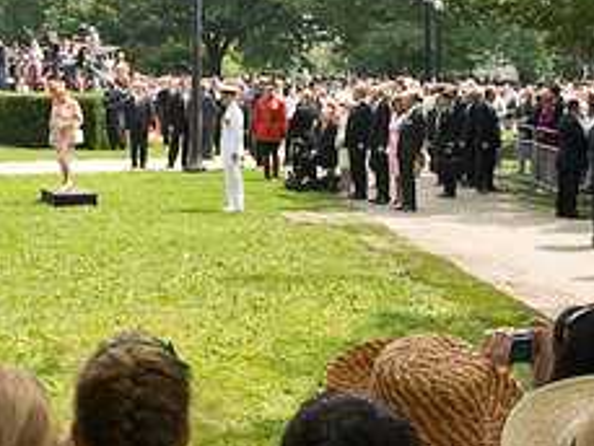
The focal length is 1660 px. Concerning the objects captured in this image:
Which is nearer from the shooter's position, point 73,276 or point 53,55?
point 73,276

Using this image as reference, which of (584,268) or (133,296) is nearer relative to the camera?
(133,296)

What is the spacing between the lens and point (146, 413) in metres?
4.06

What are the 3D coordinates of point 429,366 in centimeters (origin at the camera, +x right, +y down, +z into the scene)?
(33, 35, 408)

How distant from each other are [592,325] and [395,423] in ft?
6.86

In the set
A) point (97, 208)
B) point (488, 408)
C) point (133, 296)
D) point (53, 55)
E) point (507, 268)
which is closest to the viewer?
point (488, 408)

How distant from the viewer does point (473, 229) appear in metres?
23.9

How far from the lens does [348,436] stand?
3.18 meters

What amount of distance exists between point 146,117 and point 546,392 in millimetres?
32892

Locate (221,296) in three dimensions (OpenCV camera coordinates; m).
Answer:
(-0.71, 0.71, 16.05)

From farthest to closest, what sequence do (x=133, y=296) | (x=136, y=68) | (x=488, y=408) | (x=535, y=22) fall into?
(x=136, y=68) → (x=535, y=22) → (x=133, y=296) → (x=488, y=408)

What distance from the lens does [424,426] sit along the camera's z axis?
3888 millimetres

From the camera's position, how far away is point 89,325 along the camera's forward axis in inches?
560

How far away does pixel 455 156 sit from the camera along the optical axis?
30.1 meters

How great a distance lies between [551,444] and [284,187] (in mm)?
27521

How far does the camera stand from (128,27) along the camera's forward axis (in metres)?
78.1

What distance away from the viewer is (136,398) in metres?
4.09

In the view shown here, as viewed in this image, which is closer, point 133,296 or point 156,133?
point 133,296

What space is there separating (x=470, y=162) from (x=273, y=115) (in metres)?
4.91

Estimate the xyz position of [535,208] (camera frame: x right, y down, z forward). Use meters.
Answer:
(3.97, -0.24, 27.49)

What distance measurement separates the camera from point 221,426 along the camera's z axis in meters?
10.4

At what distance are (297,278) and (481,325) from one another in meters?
3.43

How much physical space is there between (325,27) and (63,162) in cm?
4428
